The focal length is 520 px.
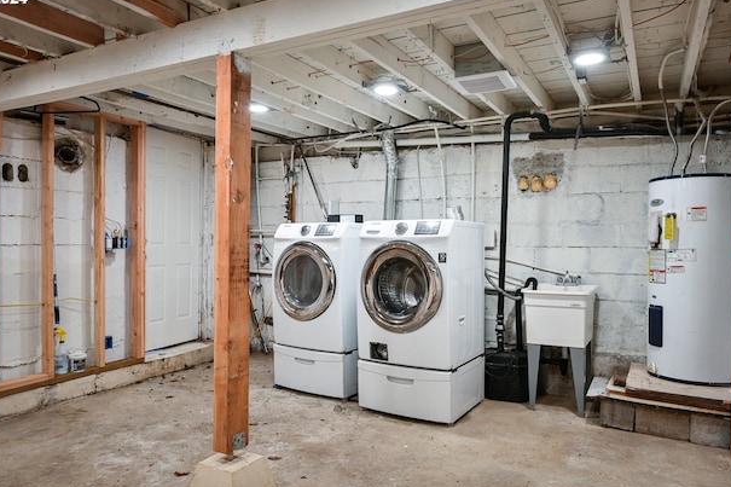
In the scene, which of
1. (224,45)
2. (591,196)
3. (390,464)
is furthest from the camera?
(591,196)

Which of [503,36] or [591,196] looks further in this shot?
[591,196]

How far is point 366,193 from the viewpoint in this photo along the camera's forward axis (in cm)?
531

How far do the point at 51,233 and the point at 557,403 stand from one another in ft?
13.6

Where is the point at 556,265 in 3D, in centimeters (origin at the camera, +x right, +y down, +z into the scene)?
(162, 19, 445)

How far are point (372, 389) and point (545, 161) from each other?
2405 mm

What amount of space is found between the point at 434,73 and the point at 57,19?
2.33m

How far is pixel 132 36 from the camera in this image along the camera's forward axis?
2771mm

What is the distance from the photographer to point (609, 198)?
167 inches

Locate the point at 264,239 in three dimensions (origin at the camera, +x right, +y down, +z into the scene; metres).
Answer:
(-1.15, -0.04, 5.87)

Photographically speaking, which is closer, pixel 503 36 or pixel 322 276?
pixel 503 36

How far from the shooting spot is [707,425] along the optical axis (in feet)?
10.7

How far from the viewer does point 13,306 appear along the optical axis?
3.89m

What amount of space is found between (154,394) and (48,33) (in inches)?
110

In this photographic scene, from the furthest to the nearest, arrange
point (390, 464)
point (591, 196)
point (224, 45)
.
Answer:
point (591, 196) > point (390, 464) > point (224, 45)

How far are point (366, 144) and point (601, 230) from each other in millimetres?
2302

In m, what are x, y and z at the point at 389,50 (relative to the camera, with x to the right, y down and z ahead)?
(0.15, -1.16, 3.14)

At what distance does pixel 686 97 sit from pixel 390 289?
254 cm

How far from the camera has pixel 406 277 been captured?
13.2 feet

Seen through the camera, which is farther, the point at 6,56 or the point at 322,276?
the point at 322,276

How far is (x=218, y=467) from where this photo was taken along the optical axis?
234cm

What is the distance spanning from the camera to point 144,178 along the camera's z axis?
472 centimetres

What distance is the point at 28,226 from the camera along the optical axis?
3.98 meters
